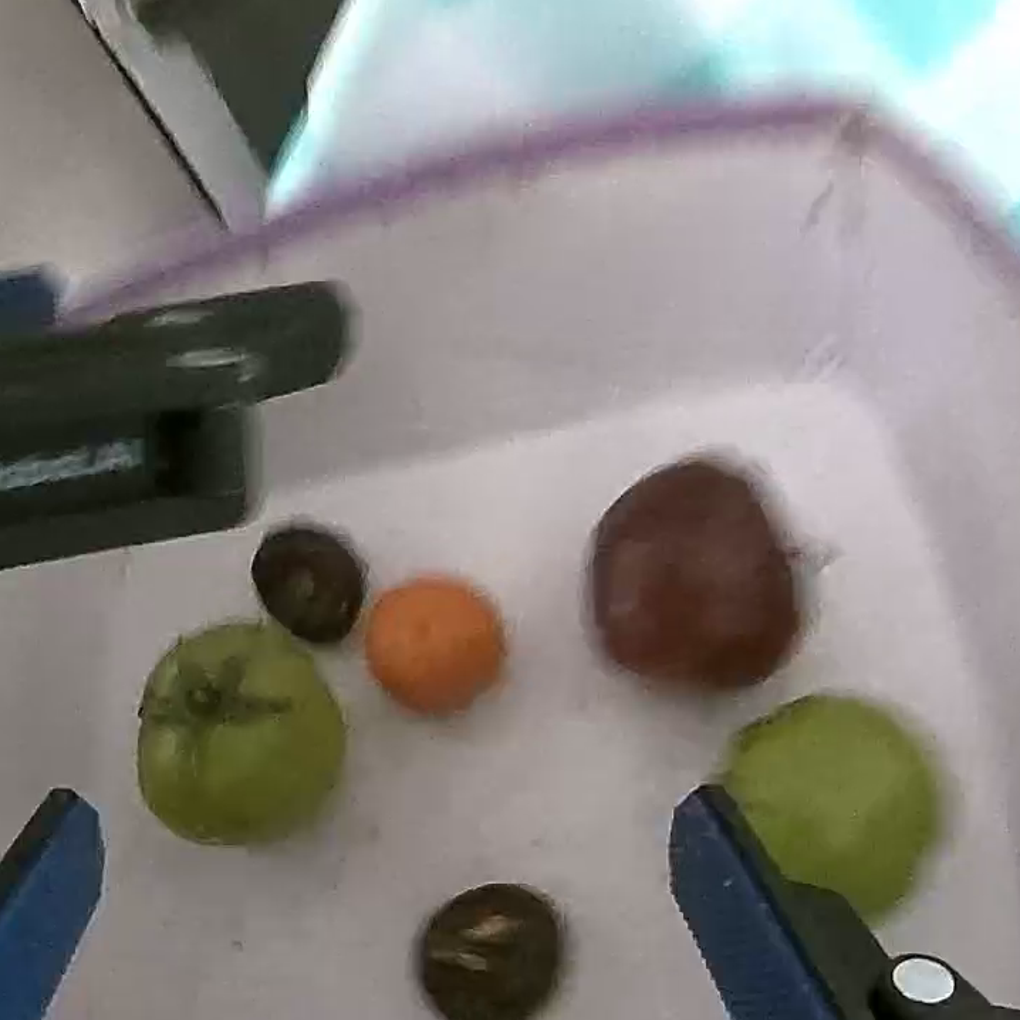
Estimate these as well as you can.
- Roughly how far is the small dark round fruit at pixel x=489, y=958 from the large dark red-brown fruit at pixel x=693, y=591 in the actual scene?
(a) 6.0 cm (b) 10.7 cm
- b
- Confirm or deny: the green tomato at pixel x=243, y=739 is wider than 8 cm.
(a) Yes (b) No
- b
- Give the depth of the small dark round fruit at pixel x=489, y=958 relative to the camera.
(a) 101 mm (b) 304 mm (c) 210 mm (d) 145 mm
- c
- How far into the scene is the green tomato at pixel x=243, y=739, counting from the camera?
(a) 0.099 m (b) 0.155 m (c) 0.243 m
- c
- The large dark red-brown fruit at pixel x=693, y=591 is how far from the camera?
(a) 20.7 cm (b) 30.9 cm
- a
